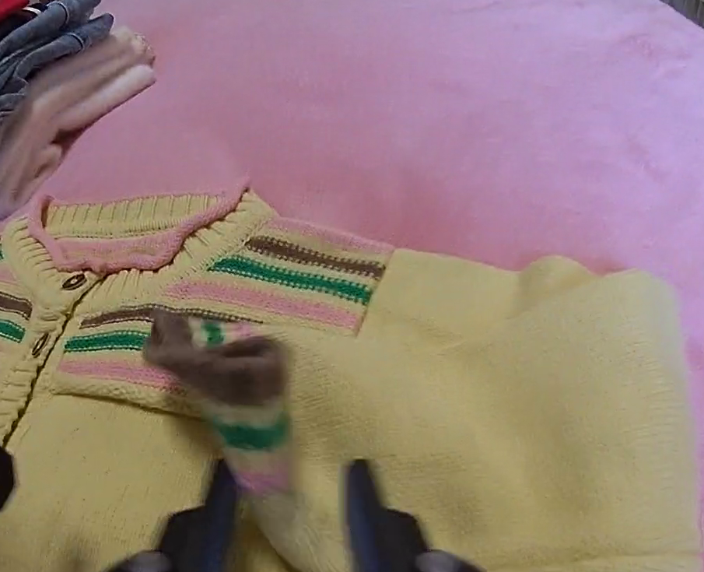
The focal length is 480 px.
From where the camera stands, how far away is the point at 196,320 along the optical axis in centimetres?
18.1

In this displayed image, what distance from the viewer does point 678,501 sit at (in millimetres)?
104

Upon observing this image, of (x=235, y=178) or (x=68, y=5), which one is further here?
(x=68, y=5)

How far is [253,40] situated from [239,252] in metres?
0.33

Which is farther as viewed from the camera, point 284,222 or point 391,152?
point 391,152

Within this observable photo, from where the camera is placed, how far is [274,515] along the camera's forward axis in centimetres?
11.7

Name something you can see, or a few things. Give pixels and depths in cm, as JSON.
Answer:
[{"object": "bed", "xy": [522, 87], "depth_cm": 30.4}, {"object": "striped cuff", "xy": [244, 391], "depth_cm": 11.3}]

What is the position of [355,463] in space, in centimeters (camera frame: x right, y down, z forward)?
(0.1, 4.5, 11.5)

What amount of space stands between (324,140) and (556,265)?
15.4 centimetres

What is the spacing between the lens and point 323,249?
0.20 m

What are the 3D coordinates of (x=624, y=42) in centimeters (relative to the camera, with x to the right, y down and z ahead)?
(28.5, -25.7, 38.5)

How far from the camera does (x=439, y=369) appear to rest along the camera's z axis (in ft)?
0.49

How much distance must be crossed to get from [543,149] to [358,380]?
186mm

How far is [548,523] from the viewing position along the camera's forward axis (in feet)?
0.37

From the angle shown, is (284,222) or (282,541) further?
(284,222)

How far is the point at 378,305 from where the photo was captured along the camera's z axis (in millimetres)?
174

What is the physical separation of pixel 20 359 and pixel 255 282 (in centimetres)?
11.1

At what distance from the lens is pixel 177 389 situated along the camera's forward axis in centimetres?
15.2
